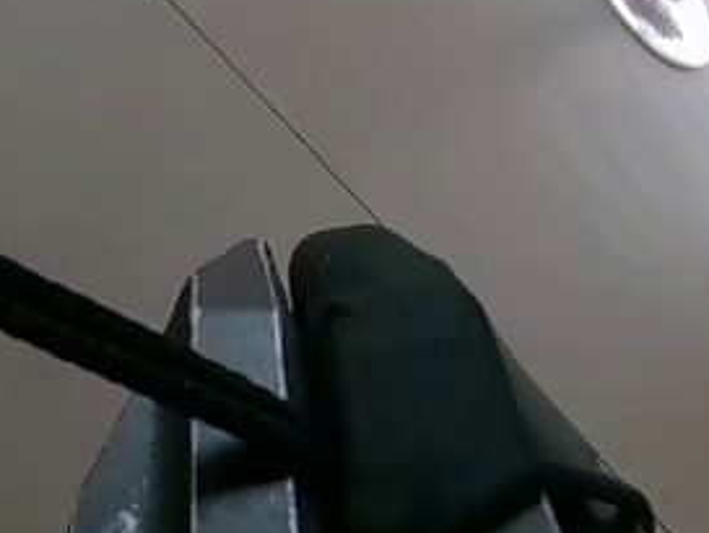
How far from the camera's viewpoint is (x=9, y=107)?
0.630 feet

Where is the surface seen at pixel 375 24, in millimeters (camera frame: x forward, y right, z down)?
(299, 6, -70)

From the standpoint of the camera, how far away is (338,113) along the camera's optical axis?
0.878 feet

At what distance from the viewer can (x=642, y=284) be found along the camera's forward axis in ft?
1.10

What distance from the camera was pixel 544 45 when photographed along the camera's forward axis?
0.37 metres

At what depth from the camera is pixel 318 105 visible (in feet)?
0.86

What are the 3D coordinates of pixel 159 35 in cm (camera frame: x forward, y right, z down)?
(23.5, -4.6, -5.4)

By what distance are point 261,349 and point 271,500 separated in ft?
0.04

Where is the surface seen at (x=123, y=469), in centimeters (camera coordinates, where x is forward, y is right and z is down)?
(6.4, -1.5, 1.3)

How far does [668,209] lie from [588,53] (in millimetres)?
65

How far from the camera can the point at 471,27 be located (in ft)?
1.11

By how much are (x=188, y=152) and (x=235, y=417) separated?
0.17 meters

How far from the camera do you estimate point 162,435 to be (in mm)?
65

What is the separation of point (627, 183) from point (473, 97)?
7.4 cm

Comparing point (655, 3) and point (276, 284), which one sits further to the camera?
point (655, 3)

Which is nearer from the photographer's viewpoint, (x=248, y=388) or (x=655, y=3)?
(x=248, y=388)

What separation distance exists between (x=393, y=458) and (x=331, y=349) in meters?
0.01

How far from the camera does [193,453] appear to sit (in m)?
0.06

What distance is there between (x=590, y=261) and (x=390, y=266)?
0.25 metres

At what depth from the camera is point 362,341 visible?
71mm
